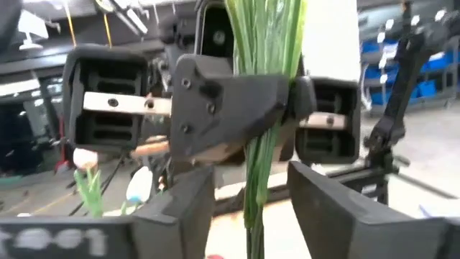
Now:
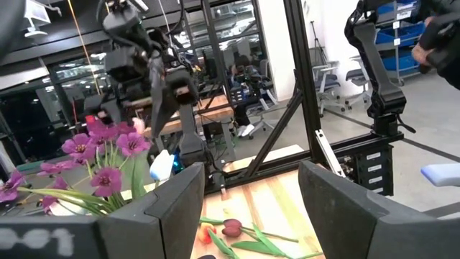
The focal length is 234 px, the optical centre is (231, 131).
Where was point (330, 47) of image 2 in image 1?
hidden
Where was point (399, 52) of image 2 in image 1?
[386, 88]
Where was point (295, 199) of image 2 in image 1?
[287, 233]
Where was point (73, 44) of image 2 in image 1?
hidden
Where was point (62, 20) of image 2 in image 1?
[60, 37]
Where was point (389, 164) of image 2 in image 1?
[384, 198]
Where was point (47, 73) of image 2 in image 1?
[38, 85]
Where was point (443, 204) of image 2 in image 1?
hidden
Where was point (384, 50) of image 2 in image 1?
[372, 86]
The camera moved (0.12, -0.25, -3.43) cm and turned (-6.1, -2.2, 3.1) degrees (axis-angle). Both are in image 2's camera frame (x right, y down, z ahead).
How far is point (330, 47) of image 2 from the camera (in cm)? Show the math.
Same point in image 1: hidden, so can't triangulate
Depth ≈ 378.0 cm
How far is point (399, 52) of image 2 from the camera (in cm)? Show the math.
Same point in image 1: (386, 88)
Lens distortion: small
With the camera's turn undone = (386, 88) rotated by (6.1, 2.2, -3.1) degrees = (401, 51)
Shift in x = 401 - 399 = 2 px, too small to triangulate
Depth ≈ 396.0 cm
